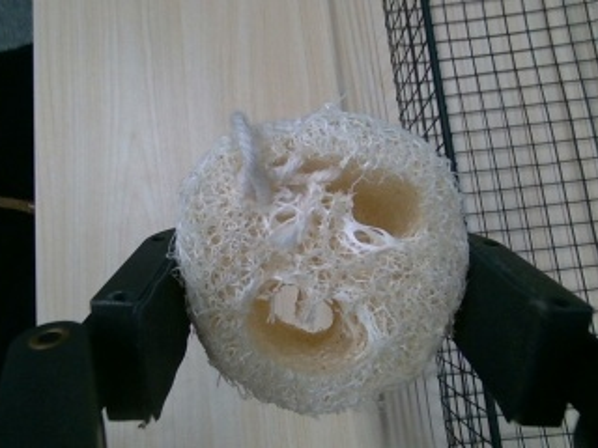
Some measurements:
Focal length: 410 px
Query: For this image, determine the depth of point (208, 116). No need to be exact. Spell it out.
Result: Twenty-seven centimetres.
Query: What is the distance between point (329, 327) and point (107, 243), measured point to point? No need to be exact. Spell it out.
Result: Twenty-two centimetres.
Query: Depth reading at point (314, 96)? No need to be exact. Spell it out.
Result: Twenty-seven centimetres.
